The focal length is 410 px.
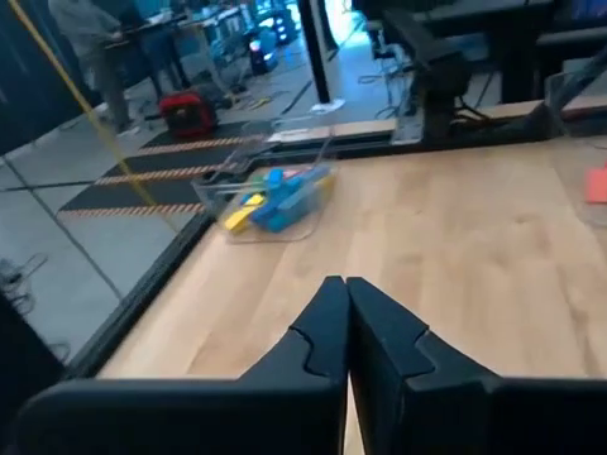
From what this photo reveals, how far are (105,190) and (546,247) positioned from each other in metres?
3.603

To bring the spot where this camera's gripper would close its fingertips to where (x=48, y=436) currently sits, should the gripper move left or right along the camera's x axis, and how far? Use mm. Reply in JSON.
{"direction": "left", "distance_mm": 33}

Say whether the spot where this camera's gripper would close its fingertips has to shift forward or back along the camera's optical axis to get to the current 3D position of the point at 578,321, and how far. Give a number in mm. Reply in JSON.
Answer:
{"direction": "forward", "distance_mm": 266}

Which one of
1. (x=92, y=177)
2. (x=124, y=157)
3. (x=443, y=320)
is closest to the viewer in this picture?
(x=443, y=320)

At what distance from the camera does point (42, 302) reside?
2.283 metres

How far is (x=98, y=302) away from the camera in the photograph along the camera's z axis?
214.6 centimetres

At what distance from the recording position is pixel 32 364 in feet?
4.930

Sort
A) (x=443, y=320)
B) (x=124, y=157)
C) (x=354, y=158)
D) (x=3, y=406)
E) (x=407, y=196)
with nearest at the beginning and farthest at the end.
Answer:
(x=443, y=320)
(x=407, y=196)
(x=354, y=158)
(x=3, y=406)
(x=124, y=157)

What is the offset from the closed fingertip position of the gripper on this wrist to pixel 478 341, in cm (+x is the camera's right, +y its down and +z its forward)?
(15.5, 8.8, 27.5)

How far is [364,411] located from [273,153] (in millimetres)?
796

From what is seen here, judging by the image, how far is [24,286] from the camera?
8.148 feet

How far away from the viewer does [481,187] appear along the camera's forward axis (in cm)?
59.5

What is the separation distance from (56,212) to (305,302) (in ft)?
11.516

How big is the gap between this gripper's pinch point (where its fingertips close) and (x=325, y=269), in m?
0.418

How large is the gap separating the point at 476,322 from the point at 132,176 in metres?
3.536

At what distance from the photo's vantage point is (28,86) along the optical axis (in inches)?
180.70

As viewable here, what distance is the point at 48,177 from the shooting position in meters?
4.095

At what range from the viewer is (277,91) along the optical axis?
4.574m

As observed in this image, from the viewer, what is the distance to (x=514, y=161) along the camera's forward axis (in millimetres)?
632

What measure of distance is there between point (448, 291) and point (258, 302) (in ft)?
0.730

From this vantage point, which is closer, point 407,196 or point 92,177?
point 407,196

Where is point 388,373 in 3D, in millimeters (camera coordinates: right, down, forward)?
(14, 23, 65)

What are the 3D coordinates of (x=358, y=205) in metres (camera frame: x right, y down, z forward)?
(0.085, -0.034, 0.636)

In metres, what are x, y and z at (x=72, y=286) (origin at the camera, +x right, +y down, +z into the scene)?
(-1.337, 0.341, 2.358)

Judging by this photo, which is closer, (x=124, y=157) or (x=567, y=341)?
(x=567, y=341)

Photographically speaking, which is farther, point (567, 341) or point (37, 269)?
point (37, 269)

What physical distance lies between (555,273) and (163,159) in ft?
12.197
